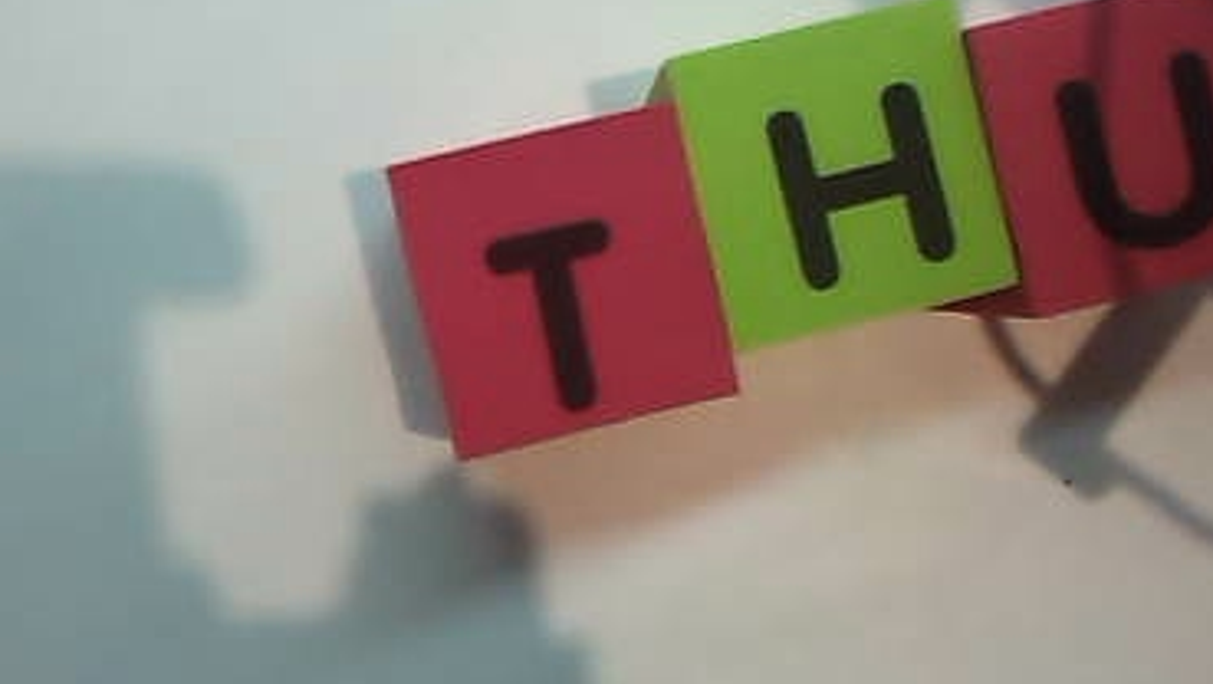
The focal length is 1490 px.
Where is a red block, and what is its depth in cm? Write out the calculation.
Location: (553, 244)
Opposite edges: (529, 136), (597, 421)
Span in pixels = sqrt((597 - 529)**2 + (421 - 136)**2) = 293 px
True span ~ 4.8 cm
Distance from the camera = focal length * true span / span in pixels = 1490 * 4.8 / 293 = 24.4 cm
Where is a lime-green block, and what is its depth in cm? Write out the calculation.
Location: (787, 113)
Opposite edges: (802, 30), (870, 318)
Span in pixels = sqrt((870 - 802)**2 + (318 - 30)**2) = 296 px
True span ~ 5.0 cm
Distance from the camera = focal length * true span / span in pixels = 1490 * 5.0 / 296 = 25.2 cm
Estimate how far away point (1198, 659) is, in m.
0.298
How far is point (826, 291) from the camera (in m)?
0.249
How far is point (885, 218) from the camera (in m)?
0.250
